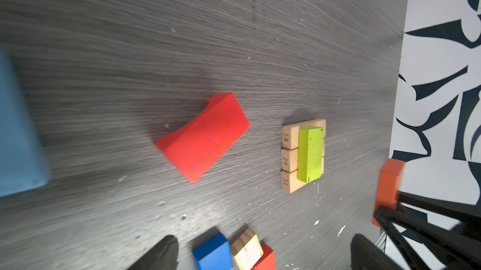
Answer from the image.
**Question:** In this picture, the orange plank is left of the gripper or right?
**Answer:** Right.

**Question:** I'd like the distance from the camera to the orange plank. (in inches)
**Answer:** 6.1 inches.

